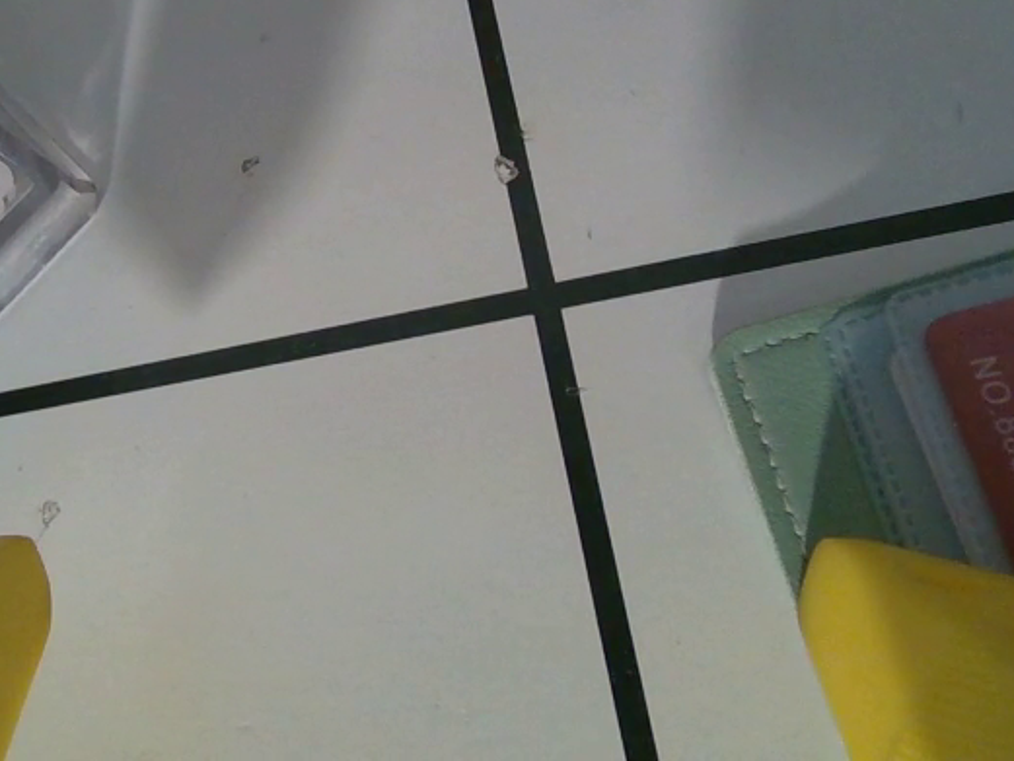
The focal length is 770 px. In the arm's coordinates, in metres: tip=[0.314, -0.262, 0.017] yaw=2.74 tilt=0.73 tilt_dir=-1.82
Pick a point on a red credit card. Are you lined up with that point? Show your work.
Red credit card: pixel (981, 347)
Going straight down, the gripper lands at: (435, 570)
Error right in the image ~ 0.071 m
Error up in the image ~ 0.028 m
Image right, in the arm's axes = (cos(yaw), sin(yaw)) = (cos(2.74), sin(2.74)) = (-0.920, 0.391)
Image up, in the arm's axes = (-sin(yaw), cos(yaw)) = (-0.391, -0.920)
Move = error right * image right + error up * image up = 0.071 * (-0.920, 0.391) + 0.028 * (-0.391, -0.920) = (-0.076, 0.002) m
Goal = tip + move = (0.314, -0.262) + (-0.076, 0.002) = (0.238, -0.260) m
Distance to move = sqrt((-0.076)**2 + 0.002**2) = 0.076 m
Lined up (within 0.02 m)? 0.076 >= 0.02, so no
